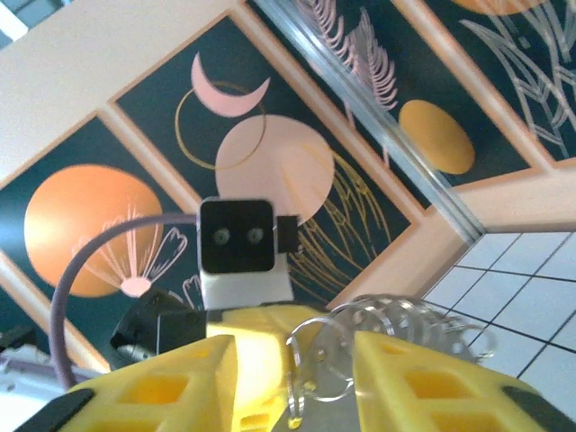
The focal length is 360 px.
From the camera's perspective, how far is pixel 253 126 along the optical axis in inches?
29.76

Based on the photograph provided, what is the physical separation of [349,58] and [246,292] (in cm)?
66.4

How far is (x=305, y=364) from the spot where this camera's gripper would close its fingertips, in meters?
0.017

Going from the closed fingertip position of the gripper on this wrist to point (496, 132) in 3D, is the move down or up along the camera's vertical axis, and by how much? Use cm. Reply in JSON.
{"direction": "up", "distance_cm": 17.3}

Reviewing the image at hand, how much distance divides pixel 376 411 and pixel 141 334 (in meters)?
0.207

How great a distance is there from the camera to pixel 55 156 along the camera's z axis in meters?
0.693

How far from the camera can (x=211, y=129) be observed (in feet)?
2.440

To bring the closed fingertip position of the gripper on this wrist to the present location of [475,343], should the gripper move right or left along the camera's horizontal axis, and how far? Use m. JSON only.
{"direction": "right", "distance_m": 0.267}

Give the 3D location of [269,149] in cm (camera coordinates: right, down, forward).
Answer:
(-3.9, -14.9, 75.9)

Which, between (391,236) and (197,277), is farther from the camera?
(391,236)

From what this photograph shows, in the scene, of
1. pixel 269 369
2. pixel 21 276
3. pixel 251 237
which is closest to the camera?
pixel 269 369

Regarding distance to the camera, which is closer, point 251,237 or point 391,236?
point 251,237

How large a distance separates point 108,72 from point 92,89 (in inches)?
1.87

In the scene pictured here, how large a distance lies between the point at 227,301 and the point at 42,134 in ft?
2.296

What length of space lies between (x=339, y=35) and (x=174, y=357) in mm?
745

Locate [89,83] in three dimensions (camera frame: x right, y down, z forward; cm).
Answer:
(-39.8, -27.4, 70.7)

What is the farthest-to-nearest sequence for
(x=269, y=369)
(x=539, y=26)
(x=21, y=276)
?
(x=21, y=276), (x=539, y=26), (x=269, y=369)

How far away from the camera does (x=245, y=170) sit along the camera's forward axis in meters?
0.750

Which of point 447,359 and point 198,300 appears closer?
point 447,359

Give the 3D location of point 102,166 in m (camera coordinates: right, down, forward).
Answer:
(-0.371, -0.107, 0.707)

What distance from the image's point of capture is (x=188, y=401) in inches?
2.40

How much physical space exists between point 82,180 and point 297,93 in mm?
477

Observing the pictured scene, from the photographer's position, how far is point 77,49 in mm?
704

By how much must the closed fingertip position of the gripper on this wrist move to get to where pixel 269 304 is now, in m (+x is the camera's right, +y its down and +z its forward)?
(-0.012, 0.011, 0.097)

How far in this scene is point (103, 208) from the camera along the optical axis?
2.310 ft

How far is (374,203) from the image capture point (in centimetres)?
78.3

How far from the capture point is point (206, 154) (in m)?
0.740
